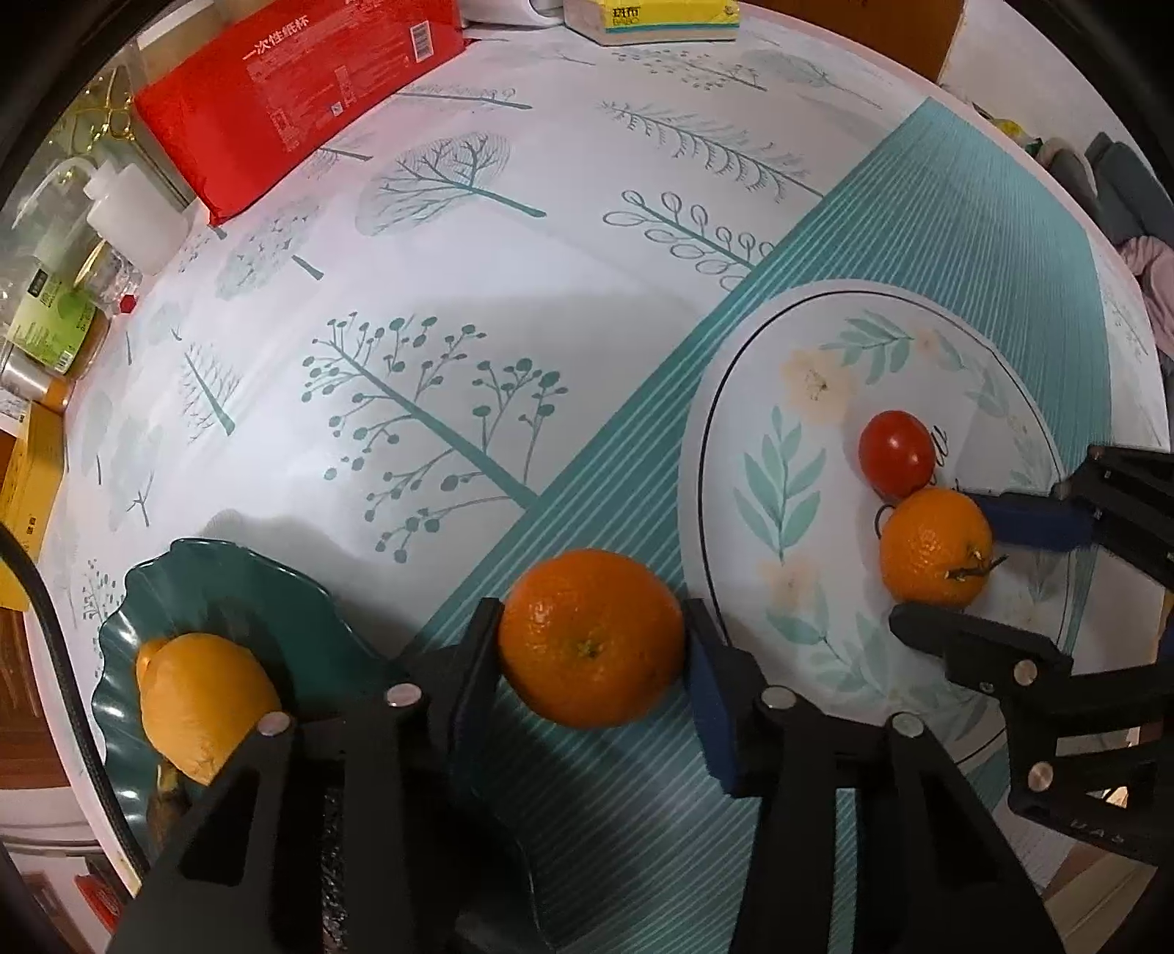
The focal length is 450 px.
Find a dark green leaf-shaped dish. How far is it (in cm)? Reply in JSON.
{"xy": [218, 588], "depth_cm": 11.8}
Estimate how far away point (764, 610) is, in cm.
12.4
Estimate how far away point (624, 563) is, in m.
0.11
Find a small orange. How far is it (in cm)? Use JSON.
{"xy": [588, 634], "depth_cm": 9.3}
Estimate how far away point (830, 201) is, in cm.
16.6
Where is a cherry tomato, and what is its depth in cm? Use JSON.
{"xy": [894, 442], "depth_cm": 11.3}
